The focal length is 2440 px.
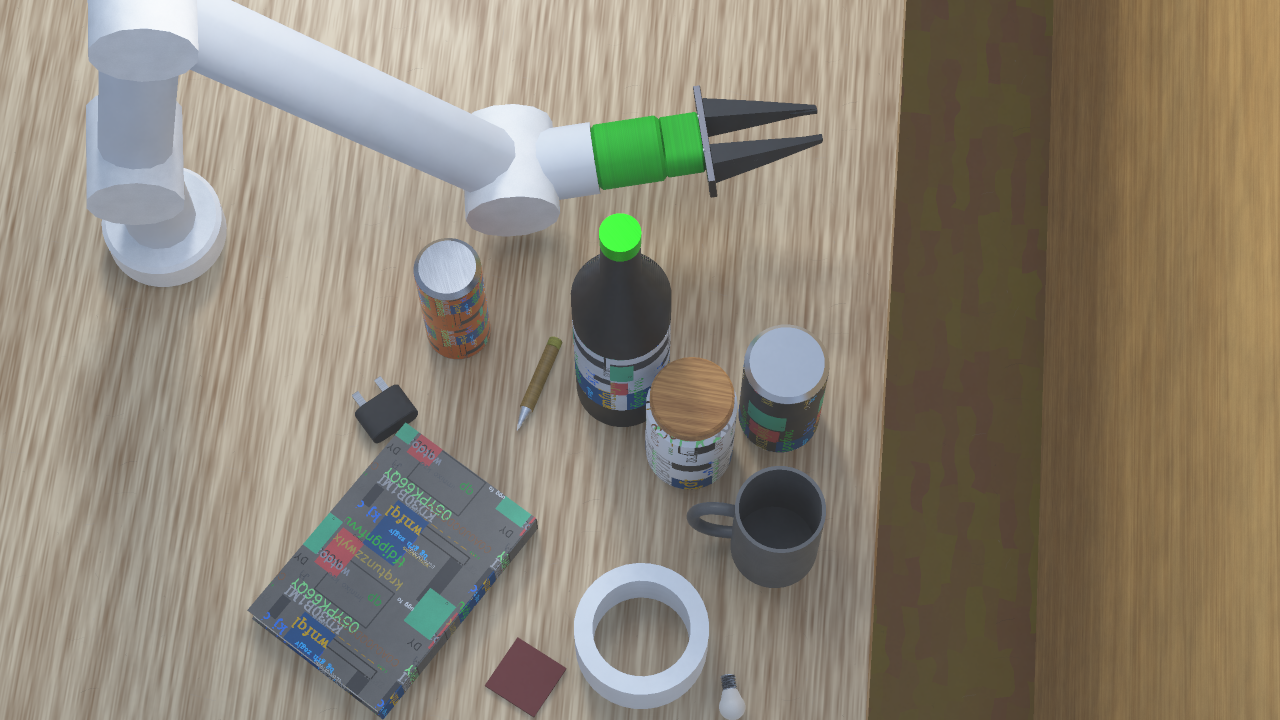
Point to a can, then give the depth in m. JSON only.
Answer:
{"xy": [452, 298], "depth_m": 1.889}

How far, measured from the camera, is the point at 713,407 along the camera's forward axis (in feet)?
6.102

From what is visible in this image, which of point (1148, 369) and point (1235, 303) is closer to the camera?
point (1235, 303)

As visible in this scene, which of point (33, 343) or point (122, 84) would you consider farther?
point (33, 343)

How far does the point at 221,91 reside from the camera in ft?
6.893

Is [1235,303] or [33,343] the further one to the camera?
[33,343]

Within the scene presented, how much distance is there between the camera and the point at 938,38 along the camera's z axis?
10.092 feet

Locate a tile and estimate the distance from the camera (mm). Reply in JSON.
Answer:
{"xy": [525, 677], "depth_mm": 1909}

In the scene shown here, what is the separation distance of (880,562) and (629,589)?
0.960m

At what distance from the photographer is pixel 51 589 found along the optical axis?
6.361 feet

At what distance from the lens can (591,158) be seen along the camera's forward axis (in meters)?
1.944

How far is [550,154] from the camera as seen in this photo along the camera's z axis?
194.5 cm

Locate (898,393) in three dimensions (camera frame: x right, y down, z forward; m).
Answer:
(0.308, 0.040, 2.902)

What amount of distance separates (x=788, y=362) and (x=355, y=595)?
385 mm

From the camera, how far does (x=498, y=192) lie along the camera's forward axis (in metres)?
1.926

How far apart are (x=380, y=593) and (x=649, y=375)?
10.71 inches

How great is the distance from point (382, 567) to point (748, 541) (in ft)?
0.962

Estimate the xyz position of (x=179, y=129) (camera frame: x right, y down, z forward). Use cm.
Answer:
(-36.2, -18.1, 191.6)

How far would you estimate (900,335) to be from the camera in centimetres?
292.9
